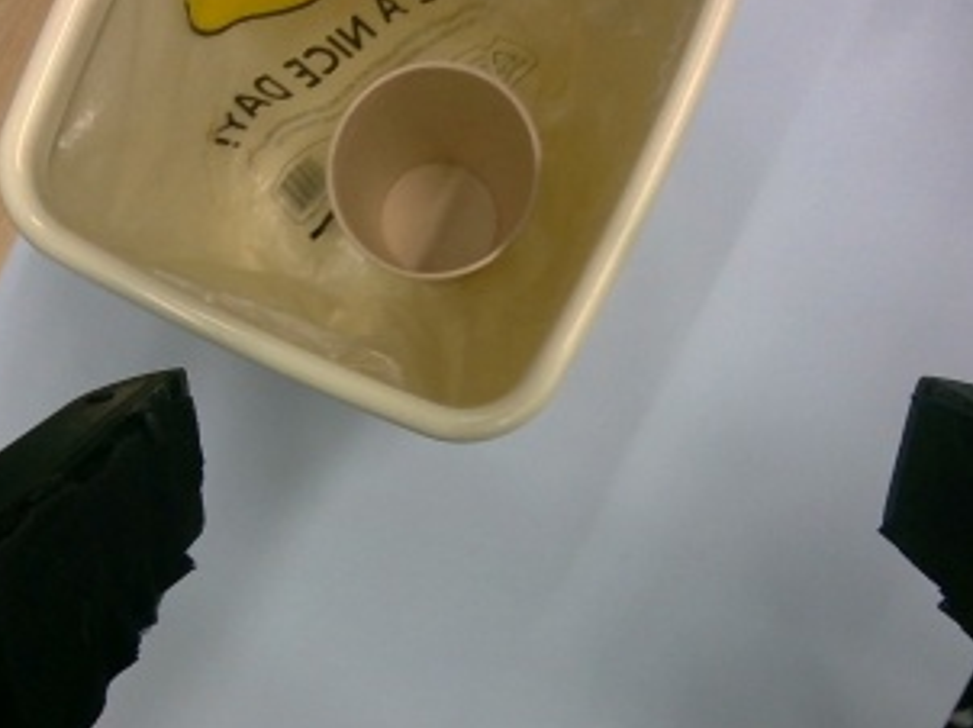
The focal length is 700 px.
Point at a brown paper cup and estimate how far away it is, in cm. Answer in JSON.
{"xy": [433, 169], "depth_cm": 31.7}
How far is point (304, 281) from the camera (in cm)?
31.8
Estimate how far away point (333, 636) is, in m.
0.33
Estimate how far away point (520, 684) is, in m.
0.33
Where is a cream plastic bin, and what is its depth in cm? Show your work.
Position in the image: (488, 410)
Edge pixels: (11, 214), (642, 214)
Span in pixels = 642 - 11 = 631 px
True span ≈ 16.1 cm
Depth = focal length * true span / span in pixels = 700 * 16.1 / 631 = 17.9 cm
